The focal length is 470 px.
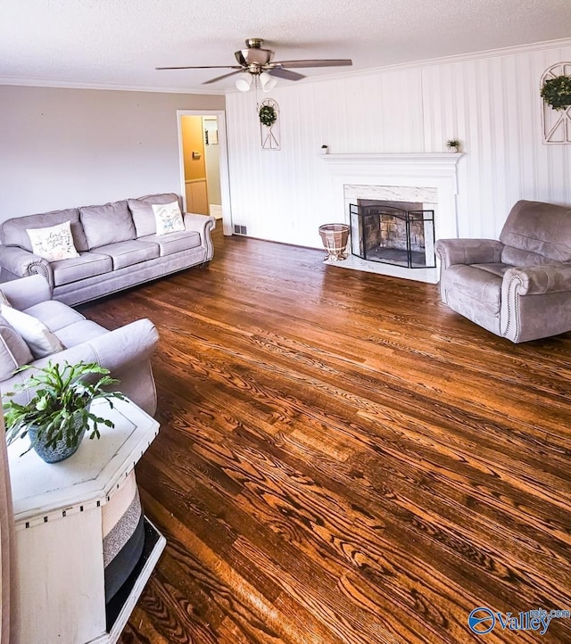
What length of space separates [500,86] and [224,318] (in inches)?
145

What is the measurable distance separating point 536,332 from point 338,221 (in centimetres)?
362

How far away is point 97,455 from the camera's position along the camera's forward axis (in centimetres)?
170

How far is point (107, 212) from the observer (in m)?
5.88

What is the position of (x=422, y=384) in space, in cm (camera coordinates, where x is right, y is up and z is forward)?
(93, -43, 320)

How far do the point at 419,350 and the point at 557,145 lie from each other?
2658 mm

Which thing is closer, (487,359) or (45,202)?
(487,359)

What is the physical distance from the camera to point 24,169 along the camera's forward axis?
18.0ft

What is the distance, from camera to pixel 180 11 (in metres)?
3.03

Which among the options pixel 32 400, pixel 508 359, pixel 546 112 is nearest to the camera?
pixel 32 400

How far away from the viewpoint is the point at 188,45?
3.99 m

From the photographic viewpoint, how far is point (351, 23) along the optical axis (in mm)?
3473

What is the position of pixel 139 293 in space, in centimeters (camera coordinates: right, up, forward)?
(-169, 33, 547)

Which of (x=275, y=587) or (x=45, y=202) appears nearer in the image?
(x=275, y=587)

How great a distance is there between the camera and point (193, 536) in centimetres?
202

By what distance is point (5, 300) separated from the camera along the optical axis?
3432 mm

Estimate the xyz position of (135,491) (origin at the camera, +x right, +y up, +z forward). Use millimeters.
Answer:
(-604, -680, 1893)

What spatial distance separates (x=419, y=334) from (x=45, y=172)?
476 centimetres

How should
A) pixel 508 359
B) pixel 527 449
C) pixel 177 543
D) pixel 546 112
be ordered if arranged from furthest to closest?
pixel 546 112 → pixel 508 359 → pixel 527 449 → pixel 177 543

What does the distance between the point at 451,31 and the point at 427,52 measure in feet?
3.07

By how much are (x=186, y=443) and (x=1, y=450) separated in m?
1.63

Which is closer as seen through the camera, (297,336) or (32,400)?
(32,400)

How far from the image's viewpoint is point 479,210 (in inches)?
207
